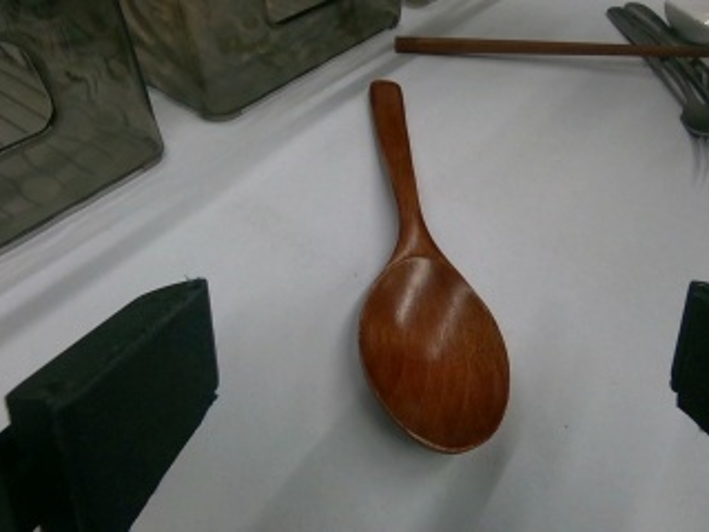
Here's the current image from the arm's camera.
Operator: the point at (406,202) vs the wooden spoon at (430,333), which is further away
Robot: The point at (406,202)
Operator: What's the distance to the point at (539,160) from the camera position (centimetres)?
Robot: 21.2 centimeters
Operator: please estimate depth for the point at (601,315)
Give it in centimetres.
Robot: 15.8 centimeters
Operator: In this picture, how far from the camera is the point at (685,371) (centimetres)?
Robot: 7.6 centimeters
